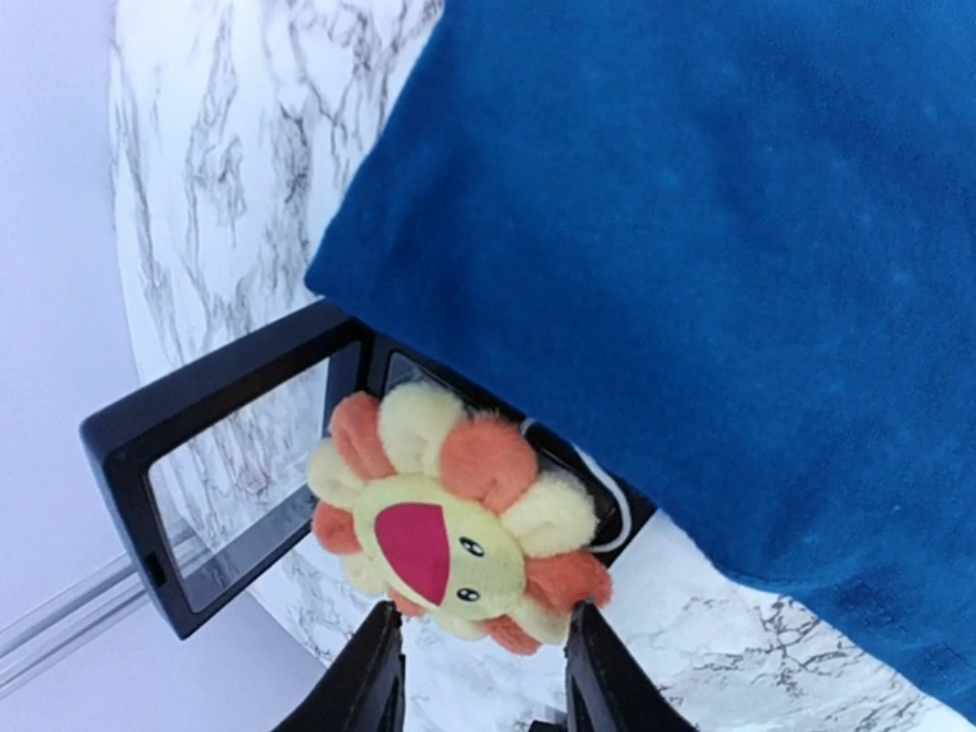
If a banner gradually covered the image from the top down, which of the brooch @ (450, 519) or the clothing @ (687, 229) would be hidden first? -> the clothing
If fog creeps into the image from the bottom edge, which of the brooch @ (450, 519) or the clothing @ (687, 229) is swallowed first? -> the brooch
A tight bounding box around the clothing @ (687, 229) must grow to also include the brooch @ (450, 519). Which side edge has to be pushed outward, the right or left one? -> left
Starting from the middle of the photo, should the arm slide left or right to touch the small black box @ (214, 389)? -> left
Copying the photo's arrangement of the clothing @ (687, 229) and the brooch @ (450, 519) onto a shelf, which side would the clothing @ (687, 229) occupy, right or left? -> right
